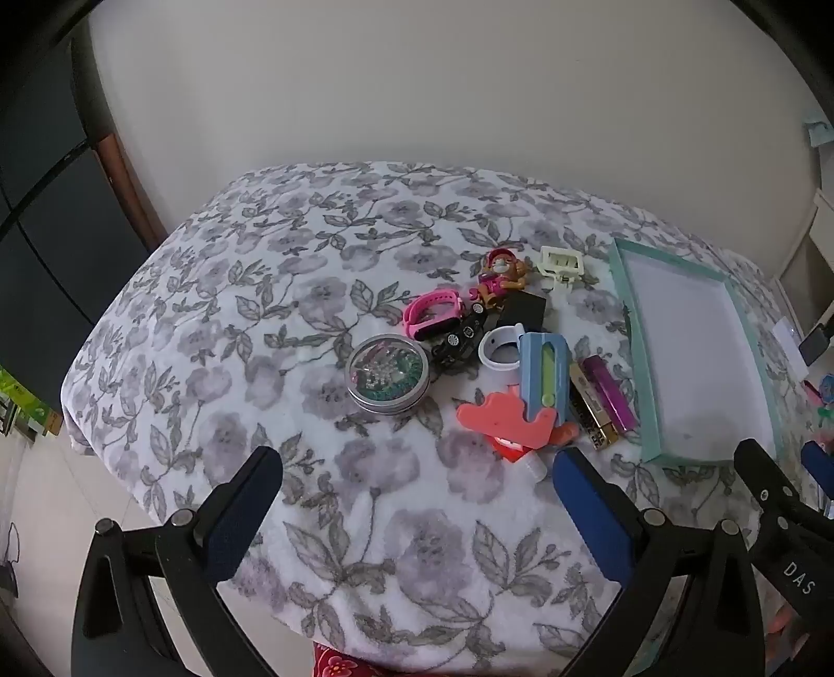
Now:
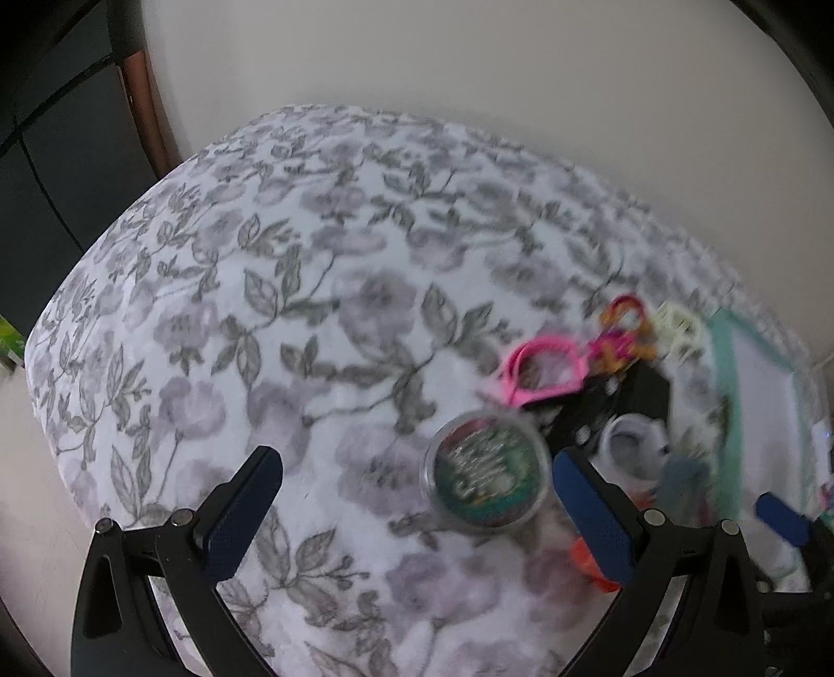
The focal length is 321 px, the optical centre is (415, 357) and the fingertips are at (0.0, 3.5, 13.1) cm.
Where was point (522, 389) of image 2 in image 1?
[414, 324]
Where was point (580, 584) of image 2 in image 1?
[488, 460]
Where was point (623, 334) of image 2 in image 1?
[497, 276]
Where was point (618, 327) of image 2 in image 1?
[493, 272]
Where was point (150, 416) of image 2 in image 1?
[180, 397]
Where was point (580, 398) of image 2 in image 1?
[460, 323]
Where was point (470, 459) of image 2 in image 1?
[375, 366]
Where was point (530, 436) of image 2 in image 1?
[414, 348]
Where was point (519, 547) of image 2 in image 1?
[428, 430]
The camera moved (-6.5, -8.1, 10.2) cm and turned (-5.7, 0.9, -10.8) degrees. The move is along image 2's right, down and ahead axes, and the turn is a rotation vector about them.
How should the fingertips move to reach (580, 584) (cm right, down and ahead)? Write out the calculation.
In image 1: (488, 460)
Lens distortion: too large to triangulate
Estimated depth: about 14.8 cm
Right of the camera: about 10.7 cm
Down from the camera: about 14.7 cm
Offset = (right, down, depth) - fingertips = (10.7, 14.7, 14.8) - (0.0, 3.5, 13.1) = (10.7, 11.2, 1.7) cm
If I closed now, would that point be between the fingertips? no
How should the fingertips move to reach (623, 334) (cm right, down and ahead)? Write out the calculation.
In image 1: (497, 276)
Lens distortion: too large to triangulate
Estimated depth: about 21.0 cm
Right of the camera: about 16.1 cm
Down from the camera: about -1.8 cm
Offset = (right, down, depth) - fingertips = (16.1, -1.8, 21.0) - (0.0, 3.5, 13.1) = (16.1, -5.3, 7.9) cm
If I closed now, would that point be between the fingertips? no
